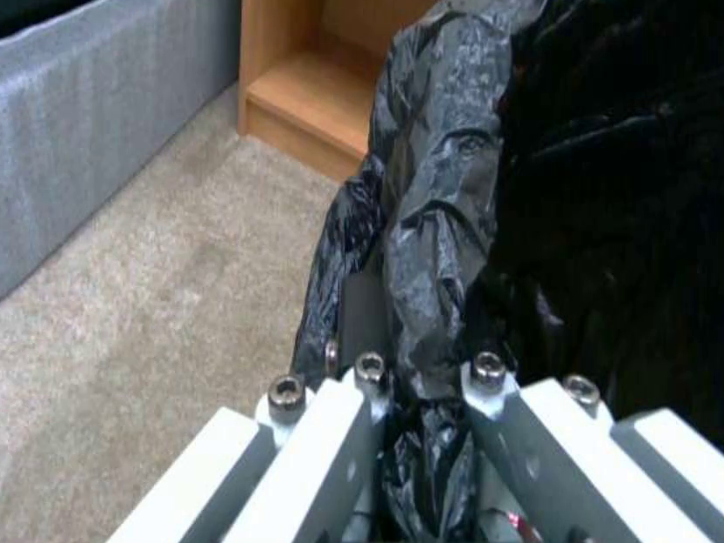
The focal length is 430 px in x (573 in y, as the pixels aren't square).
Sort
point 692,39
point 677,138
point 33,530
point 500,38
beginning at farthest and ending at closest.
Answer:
point 33,530, point 677,138, point 692,39, point 500,38

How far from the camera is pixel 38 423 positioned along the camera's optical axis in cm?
40.4

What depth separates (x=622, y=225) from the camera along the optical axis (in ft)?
0.670

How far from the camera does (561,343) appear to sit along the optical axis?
225 millimetres

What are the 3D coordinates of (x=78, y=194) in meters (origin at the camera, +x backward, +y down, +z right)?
(-0.510, -0.070, -0.344)

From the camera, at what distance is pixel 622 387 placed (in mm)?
223

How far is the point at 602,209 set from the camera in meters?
0.202

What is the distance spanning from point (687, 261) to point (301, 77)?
0.664 meters

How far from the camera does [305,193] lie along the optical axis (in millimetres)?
688

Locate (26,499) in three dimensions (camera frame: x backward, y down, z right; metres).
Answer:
(-0.369, 0.149, -0.293)

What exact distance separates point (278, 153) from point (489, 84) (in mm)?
638

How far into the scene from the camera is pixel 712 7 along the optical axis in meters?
0.156

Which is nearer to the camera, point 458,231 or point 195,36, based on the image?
point 458,231

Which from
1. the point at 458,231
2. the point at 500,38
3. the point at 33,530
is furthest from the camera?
the point at 33,530

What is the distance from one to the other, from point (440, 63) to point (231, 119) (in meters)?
0.687

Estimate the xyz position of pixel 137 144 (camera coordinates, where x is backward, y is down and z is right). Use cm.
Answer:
(-59.2, -13.4, -31.6)

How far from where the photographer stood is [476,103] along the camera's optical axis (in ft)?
0.408

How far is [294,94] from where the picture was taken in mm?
717

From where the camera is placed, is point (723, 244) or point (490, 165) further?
point (723, 244)

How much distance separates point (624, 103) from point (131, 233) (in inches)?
22.07

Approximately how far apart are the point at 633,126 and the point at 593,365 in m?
0.094

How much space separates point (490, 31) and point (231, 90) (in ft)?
2.451

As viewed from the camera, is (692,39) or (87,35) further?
(87,35)
